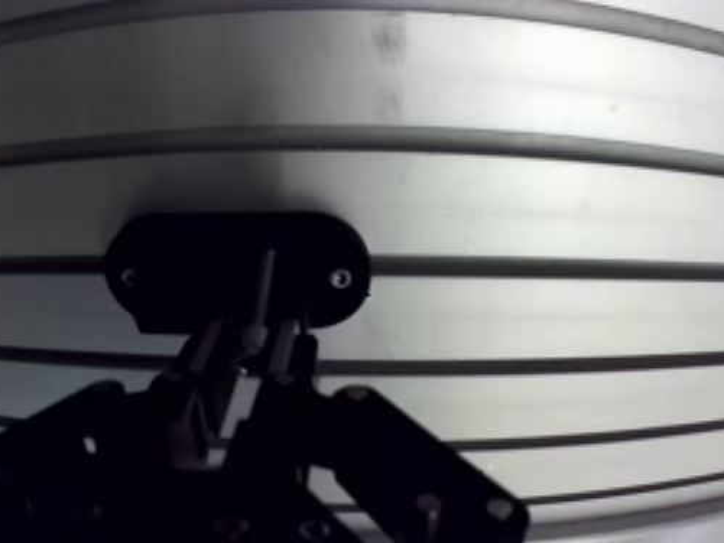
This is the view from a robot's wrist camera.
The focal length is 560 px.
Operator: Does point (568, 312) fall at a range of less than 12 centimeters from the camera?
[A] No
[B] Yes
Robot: [A]
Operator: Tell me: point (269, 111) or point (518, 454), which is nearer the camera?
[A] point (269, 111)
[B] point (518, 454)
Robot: [A]
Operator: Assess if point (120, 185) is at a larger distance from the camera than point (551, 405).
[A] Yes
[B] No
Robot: [B]
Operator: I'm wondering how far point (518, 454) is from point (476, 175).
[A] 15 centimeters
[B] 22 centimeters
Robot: [A]
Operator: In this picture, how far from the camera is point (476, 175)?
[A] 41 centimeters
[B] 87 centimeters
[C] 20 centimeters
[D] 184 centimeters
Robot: [C]
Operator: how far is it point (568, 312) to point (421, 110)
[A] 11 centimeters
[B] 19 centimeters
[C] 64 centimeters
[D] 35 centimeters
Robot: [A]
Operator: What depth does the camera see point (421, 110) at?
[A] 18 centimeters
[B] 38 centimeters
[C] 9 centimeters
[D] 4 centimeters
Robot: [A]
